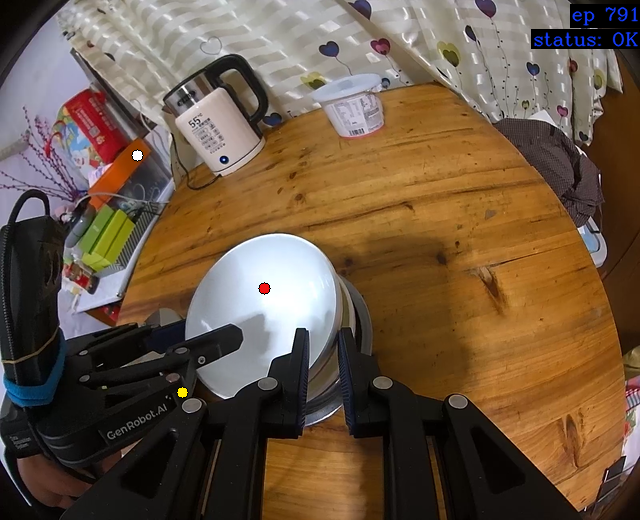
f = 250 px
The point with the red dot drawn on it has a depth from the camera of 0.188 meters.
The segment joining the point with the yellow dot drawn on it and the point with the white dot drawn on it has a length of 0.823 meters.
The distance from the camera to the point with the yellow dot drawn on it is 0.090 meters.
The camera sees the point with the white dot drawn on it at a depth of 0.561 meters.
